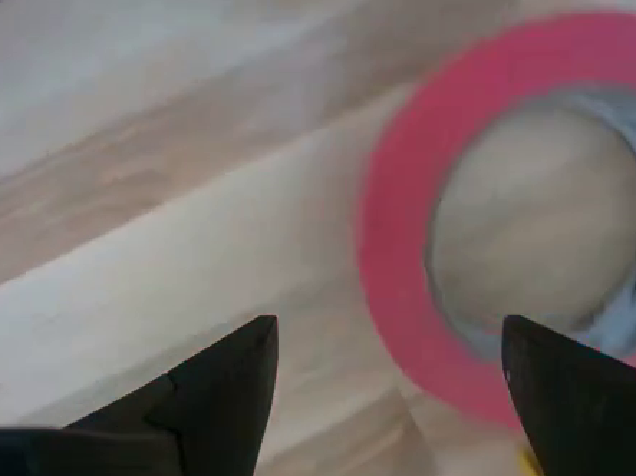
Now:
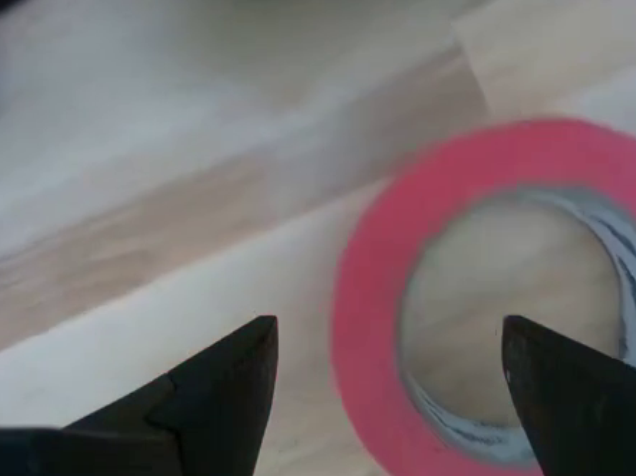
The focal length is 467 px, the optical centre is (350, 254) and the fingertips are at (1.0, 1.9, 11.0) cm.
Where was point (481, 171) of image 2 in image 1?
[519, 73]
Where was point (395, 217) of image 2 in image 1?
[427, 128]
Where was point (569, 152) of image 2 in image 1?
[613, 49]
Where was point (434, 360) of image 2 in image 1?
[462, 270]
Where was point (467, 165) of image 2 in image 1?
[503, 67]
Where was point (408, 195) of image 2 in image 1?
[440, 104]
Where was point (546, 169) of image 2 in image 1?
[588, 69]
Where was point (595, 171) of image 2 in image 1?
out of view
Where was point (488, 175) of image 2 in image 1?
[526, 77]
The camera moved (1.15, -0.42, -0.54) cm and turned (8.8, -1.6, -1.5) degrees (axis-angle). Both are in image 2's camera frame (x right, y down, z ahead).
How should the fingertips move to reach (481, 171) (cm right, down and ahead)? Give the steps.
Same point in image 1: (519, 73)
Lens distortion: small
With the camera's turn undone = (519, 73) rotated by (-8.8, 1.6, 1.5) degrees = (530, 154)
Disparity in x = 530 - 481 = 49 px
Pixels from centre = 530 - 350 = 180 px
Depth = (focal length * move right - pixels from centre * move ahead) / disparity = (467 * 1.15 - 180 * (-0.54)) / 49 = (537.05 - (-97.2)) / 49 = 634.25 / 49 = 12.9 cm
Right of the camera = (x - centre x) * depth / focal length = (481 - 350) * 12.9 / 467 = 3.6 cm
Down from the camera = (y - centre y) * depth / focal length = (171 - 254) * 12.9 / 467 = -2.3 cm
From the fingertips = (right, down, depth) - fingertips = (3.6, -2.3, 12.9) - (1.0, 1.9, 11.0) = (2.6, -4.2, 1.9) cm
Between the fingers? no
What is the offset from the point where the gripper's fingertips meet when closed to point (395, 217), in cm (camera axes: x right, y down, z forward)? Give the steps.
Same point in image 1: (427, 128)
Lens distortion: small
With the camera's turn undone = (427, 128) rotated by (-8.8, 1.6, 1.5) degrees = (440, 204)
Disparity in x = 440 - 395 = 45 px
Pixels from centre = 440 - 350 = 90 px
Depth = (focal length * move right - pixels from centre * move ahead) / disparity = (467 * 1.15 - 90 * (-0.54)) / 45 = (537.05 - (-48.6)) / 45 = 585.65 / 45 = 13.0 cm
Right of the camera = (x - centre x) * depth / focal length = (395 - 350) * 13.0 / 467 = 1.3 cm
Down from the camera = (y - centre y) * depth / focal length = (217 - 254) * 13.0 / 467 = -1.0 cm
From the fingertips = (right, down, depth) - fingertips = (1.3, -1.0, 13.0) - (1.0, 1.9, 11.0) = (0.3, -2.9, 2.0) cm
Between the fingers? no
